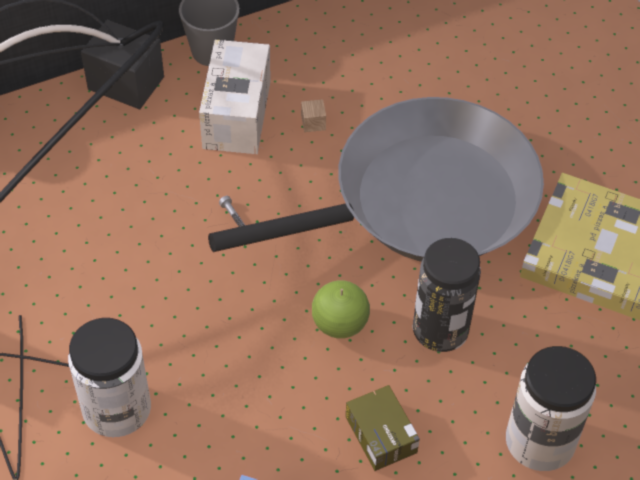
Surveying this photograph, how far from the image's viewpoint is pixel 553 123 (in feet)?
5.580

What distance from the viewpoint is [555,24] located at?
5.905ft

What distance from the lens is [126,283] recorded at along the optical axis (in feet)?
5.095

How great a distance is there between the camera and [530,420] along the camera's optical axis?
4.432 ft

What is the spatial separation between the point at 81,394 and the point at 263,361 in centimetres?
21.5

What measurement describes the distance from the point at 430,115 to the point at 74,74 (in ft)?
1.495

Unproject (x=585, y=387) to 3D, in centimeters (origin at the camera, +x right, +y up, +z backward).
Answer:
(25.7, -14.3, -132.2)

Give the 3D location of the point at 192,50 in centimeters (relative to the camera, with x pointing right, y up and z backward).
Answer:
(-16.2, 24.1, -173.6)

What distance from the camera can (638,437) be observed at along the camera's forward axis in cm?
145.0

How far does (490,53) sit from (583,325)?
42.0 centimetres

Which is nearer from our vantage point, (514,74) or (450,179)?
(450,179)

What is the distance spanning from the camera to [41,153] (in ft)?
4.765

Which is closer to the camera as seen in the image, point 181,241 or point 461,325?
point 461,325

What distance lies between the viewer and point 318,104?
5.502 ft

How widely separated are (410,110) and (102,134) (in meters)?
0.379

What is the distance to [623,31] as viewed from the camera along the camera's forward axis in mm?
1794

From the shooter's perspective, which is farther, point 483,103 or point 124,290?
point 483,103
